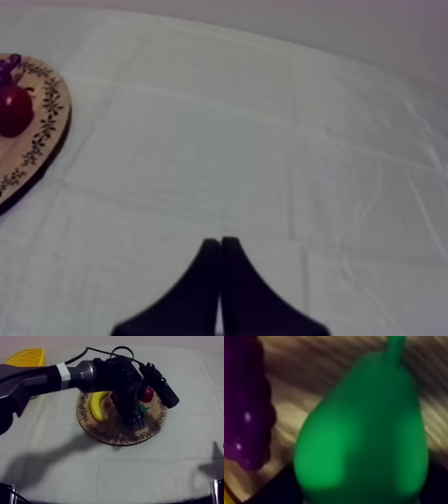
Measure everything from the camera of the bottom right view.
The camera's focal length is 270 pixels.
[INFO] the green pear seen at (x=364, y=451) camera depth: 10.4 cm
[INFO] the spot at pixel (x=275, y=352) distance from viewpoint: 16.8 cm
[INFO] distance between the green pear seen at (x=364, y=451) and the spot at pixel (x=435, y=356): 7.4 cm
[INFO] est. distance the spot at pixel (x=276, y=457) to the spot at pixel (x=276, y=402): 4.0 cm
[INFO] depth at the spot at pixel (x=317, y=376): 16.4 cm
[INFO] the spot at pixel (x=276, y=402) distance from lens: 17.6 cm
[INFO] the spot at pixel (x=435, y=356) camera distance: 13.9 cm
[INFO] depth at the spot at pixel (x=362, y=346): 15.2 cm
